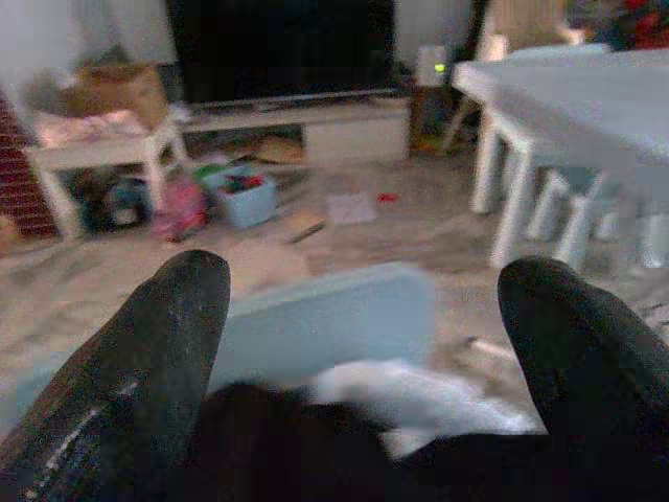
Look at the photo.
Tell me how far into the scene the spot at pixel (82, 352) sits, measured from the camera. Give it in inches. 2.5 inches
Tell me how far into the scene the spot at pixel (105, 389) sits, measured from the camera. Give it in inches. 2.3 inches
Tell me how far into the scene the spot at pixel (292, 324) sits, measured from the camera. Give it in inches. 13.8 inches
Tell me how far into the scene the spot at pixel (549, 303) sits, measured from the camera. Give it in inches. 3.2 inches
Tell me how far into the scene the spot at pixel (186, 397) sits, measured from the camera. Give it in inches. 2.9 inches
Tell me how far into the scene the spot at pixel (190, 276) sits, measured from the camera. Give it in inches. 3.3 inches
